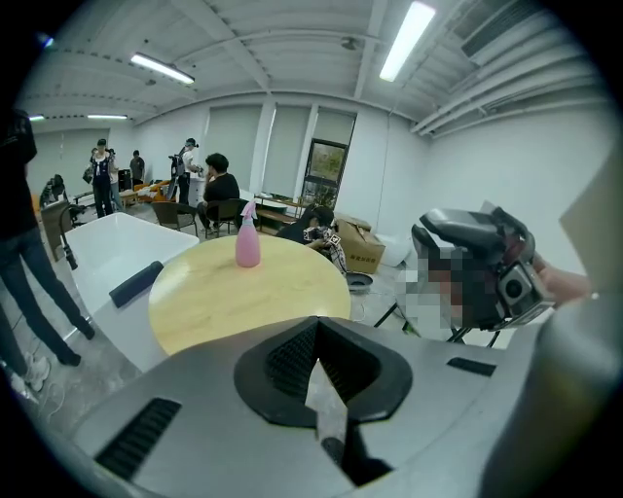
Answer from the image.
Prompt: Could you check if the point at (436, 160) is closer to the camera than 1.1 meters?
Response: no

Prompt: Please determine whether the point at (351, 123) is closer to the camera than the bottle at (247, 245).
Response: no

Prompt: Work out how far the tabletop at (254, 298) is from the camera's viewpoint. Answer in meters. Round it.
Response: roughly 0.33 meters

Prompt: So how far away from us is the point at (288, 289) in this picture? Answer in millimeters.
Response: roughly 388 millimeters

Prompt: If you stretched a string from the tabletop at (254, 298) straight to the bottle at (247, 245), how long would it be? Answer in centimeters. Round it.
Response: roughly 16 centimeters

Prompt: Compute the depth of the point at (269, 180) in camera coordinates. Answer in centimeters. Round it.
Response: roughly 280 centimeters

